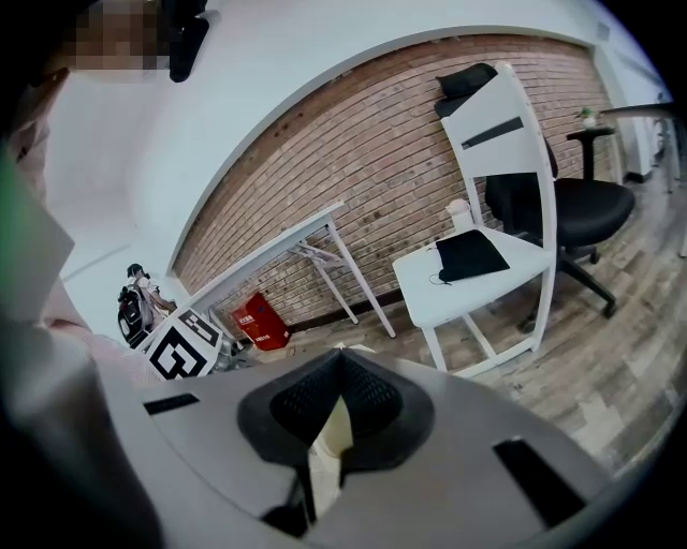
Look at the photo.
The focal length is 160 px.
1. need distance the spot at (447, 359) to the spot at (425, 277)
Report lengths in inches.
17 inches
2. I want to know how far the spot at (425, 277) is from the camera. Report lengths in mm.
445 millimeters
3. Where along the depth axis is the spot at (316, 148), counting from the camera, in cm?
78 centimeters
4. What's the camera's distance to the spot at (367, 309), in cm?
117 centimeters
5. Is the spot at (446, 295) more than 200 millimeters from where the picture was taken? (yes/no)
Yes
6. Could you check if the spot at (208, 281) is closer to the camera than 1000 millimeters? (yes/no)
No
